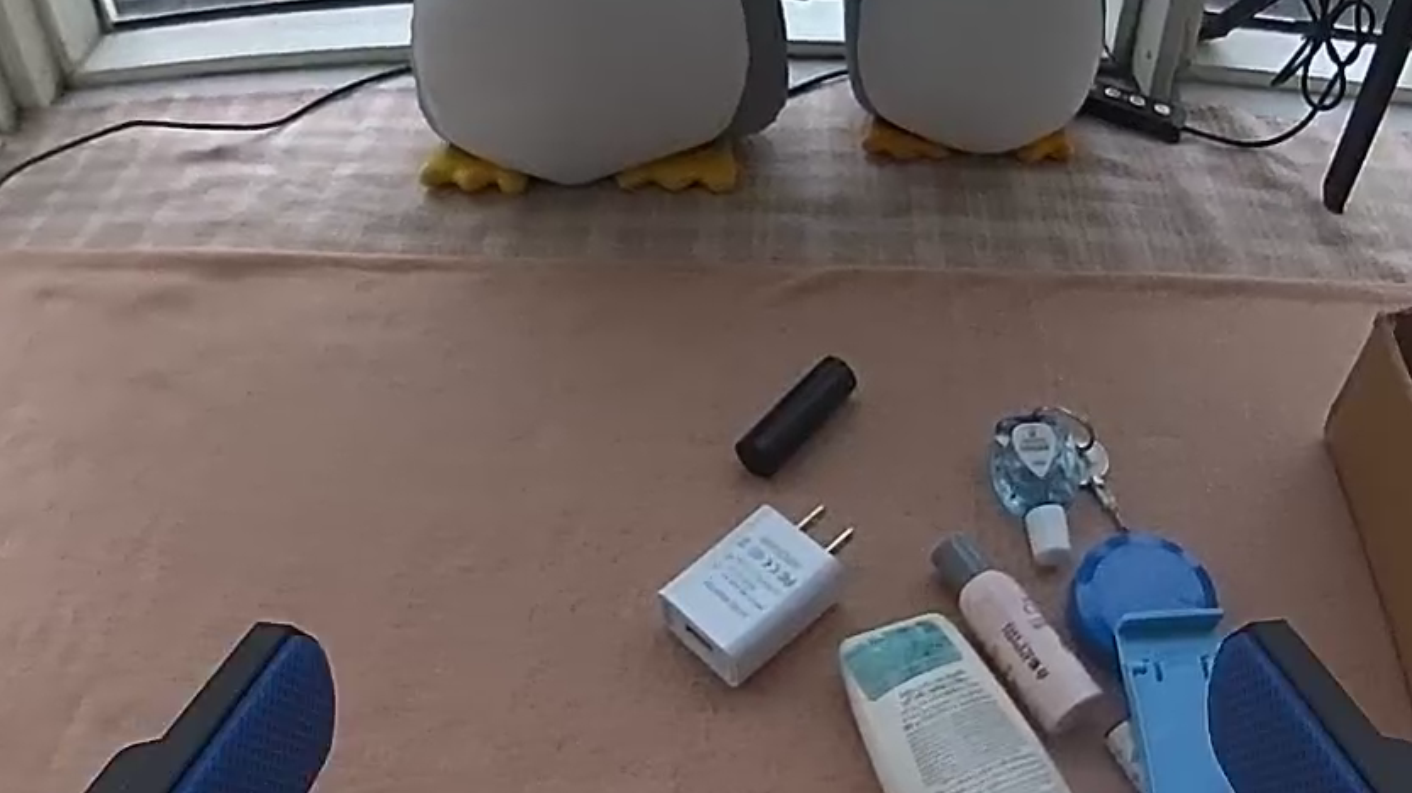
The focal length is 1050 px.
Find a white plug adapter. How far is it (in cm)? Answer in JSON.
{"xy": [760, 587], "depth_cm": 29.9}
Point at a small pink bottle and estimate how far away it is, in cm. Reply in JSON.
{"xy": [1024, 648], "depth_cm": 28.8}
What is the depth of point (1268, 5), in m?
0.51
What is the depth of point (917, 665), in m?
0.28
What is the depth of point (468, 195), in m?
0.47
